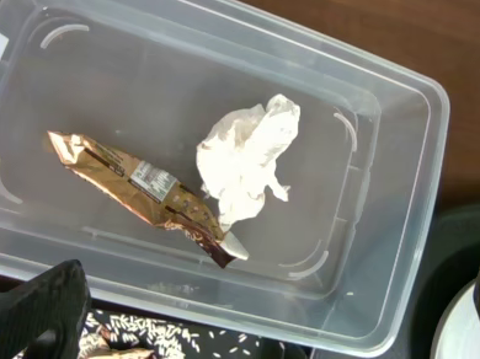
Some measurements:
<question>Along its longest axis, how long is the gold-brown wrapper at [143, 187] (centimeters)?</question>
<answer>Roughly 13.9 cm.</answer>
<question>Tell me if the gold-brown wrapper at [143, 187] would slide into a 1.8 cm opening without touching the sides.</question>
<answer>Nope.</answer>
